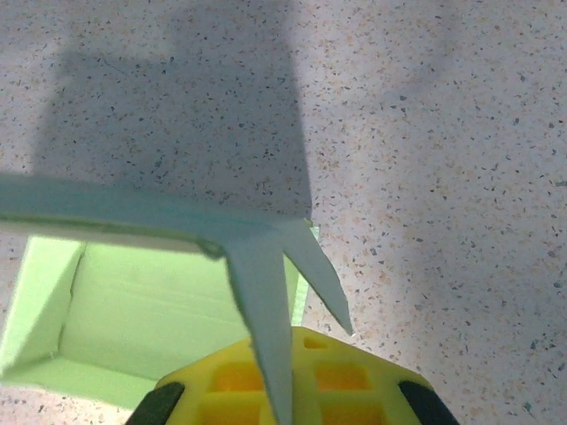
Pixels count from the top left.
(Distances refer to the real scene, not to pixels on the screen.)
Euclidean the point at (508, 215)–the point at (423, 270): 6.1cm
Euclidean the point at (64, 347)–the point at (311, 340): 20.5cm
Euclidean the point at (399, 331)–the point at (309, 226): 7.9cm
depth separation the point at (399, 331) to the point at (319, 65): 4.8cm
the point at (311, 340) distance to camera: 8.2cm
lens-to-point at (309, 226) distance: 21.4cm
